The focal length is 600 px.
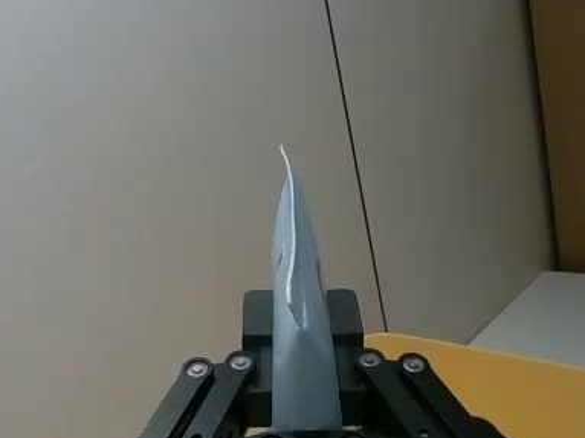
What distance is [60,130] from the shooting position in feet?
1.285

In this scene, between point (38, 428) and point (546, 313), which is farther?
point (546, 313)

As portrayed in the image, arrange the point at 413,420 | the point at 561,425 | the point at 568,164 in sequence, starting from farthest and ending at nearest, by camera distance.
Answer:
the point at 568,164 → the point at 561,425 → the point at 413,420

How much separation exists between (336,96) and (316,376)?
477 millimetres

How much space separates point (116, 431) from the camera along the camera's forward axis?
1.409ft

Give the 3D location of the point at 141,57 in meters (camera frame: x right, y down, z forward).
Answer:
(-0.111, -0.119, 0.434)

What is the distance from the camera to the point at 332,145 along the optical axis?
59.3cm

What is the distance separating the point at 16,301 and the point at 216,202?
0.568 feet

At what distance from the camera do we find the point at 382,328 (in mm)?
664

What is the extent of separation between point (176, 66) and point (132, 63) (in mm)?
39

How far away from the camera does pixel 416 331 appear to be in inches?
28.00

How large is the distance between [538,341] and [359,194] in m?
0.333

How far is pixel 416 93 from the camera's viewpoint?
2.284 feet

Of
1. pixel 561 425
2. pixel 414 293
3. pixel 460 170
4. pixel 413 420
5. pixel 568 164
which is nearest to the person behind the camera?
pixel 413 420

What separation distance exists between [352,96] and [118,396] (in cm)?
36.1

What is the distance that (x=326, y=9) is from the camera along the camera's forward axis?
0.581 m

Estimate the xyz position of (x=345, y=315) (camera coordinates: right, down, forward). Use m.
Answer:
(0.015, 0.026, 0.168)

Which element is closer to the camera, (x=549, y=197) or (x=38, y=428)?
(x=38, y=428)

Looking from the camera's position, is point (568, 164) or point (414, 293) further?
point (568, 164)

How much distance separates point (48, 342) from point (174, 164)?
15.7 cm

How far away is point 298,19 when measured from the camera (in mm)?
553

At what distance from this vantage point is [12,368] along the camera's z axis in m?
0.375

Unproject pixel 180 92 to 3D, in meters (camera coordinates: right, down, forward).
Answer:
(-0.087, -0.099, 0.461)
